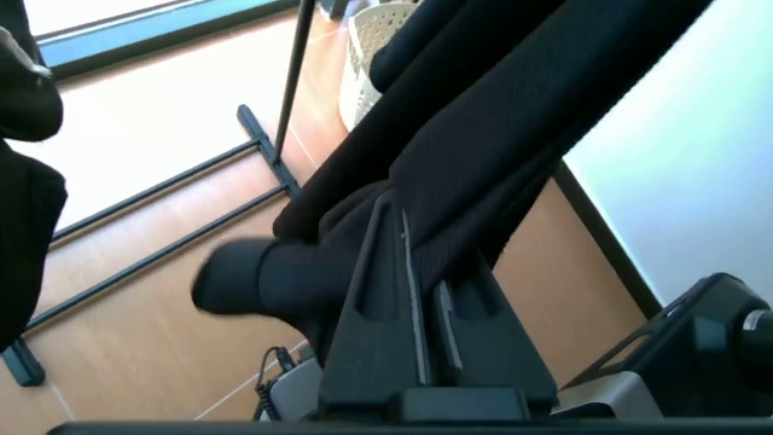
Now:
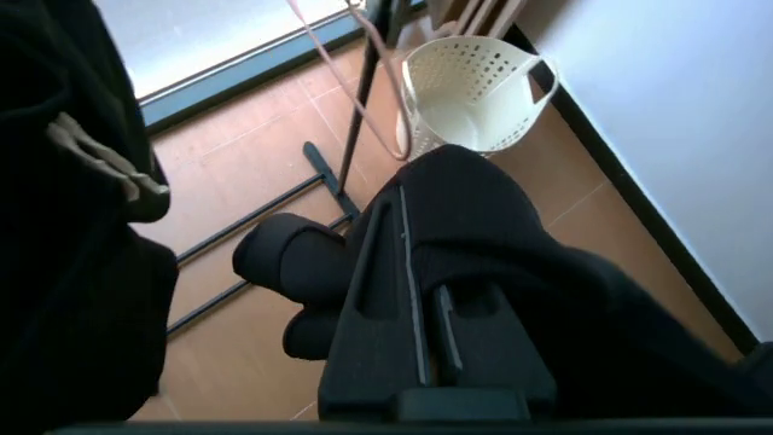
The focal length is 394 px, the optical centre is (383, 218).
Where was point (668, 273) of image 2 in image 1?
[597, 258]
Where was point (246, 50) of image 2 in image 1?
[176, 1]
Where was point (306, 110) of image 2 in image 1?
[243, 71]
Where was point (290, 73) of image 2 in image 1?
[226, 31]
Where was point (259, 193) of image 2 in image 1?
[183, 157]
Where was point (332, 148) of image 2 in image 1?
[271, 114]
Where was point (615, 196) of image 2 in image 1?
[552, 183]
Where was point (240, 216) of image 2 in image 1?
[160, 181]
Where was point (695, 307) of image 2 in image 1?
[619, 291]
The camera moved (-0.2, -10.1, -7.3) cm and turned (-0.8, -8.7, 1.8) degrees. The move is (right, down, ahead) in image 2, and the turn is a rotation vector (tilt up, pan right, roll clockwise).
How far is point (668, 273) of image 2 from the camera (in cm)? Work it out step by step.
Match in image 1: (597, 258)
Lens distortion: small
Without the rotation = (597, 258) rotated by (0.8, 8.7, -1.8) degrees = (683, 248)
Disparity in y = 248 − 273 = -25 px
Pixels from centre = 248 − 218 = 30 px
Depth = (focal length × move down − pixels from centre × move ahead) ÷ disparity = (394 × (-10.1) − 30 × (-7.3)) ÷ (-25) = (-3979.4 − (-219)) ÷ (-25) = -3760.4 ÷ (-25) = 150.4 cm
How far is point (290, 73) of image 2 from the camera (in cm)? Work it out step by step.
Match in image 1: (226, 31)
Lens distortion: small
Without the rotation = (226, 31) rotated by (0.8, 8.7, -1.8) degrees = (286, 37)
Disparity in y = 37 − 73 = -36 px
Pixels from centre = 37 − 218 = -181 px
Depth = (focal length × move down − pixels from centre × move ahead) ÷ disparity = (394 × (-10.1) − (-181) × (-7.3)) ÷ (-36) = (-3979.4 − 1321.3) ÷ (-36) = -5300.7 ÷ (-36) = 147.2 cm
